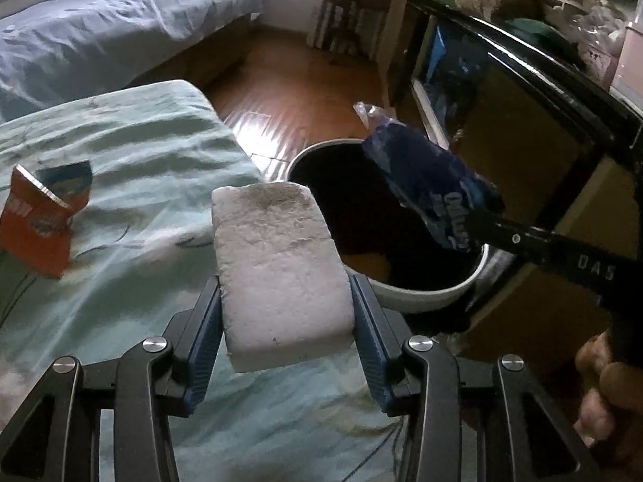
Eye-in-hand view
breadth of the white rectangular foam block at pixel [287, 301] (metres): 0.044
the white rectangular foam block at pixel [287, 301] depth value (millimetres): 103
